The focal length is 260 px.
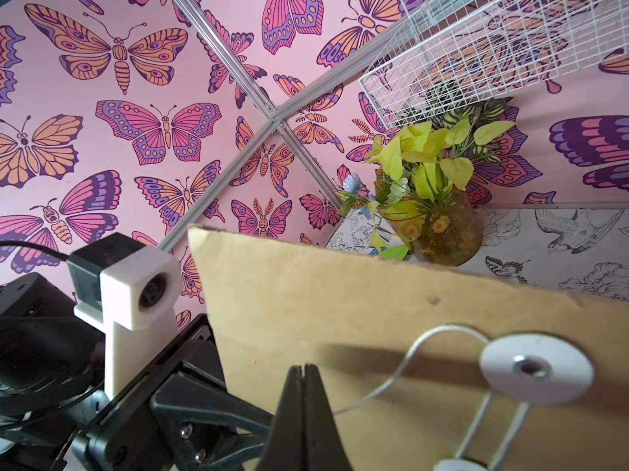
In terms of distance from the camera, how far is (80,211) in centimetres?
61.0

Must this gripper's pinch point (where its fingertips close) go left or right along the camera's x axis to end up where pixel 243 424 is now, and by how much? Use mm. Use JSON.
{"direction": "left", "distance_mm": 34}

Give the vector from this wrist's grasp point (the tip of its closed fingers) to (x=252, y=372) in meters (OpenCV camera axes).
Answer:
(-0.027, 0.013, 0.033)

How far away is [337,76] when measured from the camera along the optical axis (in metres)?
0.565

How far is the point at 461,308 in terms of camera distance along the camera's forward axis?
0.251 ft

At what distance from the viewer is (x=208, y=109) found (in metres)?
0.751

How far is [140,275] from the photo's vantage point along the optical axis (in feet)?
0.414

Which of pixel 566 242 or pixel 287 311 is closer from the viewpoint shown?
pixel 287 311

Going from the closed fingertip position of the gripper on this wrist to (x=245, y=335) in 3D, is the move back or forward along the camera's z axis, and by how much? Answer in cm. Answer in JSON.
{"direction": "forward", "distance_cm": 2.1}

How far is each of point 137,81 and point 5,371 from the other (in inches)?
28.23

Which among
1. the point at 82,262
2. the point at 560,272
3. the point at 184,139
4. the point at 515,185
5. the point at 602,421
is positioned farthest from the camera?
the point at 184,139

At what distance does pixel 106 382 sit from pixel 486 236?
2.089 ft

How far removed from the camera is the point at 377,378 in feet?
0.325

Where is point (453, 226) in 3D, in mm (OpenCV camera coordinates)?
(262, -17, 516)

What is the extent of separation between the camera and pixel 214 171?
2.540 ft

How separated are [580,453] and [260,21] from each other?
2.568 ft

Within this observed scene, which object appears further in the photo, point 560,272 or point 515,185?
point 515,185

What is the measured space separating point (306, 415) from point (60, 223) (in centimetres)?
79.2

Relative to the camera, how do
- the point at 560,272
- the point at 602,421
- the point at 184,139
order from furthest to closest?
the point at 184,139, the point at 560,272, the point at 602,421

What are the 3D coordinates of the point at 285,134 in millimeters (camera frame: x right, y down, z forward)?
(-96, -314, 867)

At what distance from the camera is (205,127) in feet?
2.462

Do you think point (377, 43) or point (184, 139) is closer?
point (377, 43)

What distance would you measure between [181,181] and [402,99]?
1.957ft

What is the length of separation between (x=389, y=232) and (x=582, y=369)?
69.9 centimetres

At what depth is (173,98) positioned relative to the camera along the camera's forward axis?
0.700 m

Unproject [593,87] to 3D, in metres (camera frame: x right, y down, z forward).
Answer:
(0.385, -0.192, 0.382)

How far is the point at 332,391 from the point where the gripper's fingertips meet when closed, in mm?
23
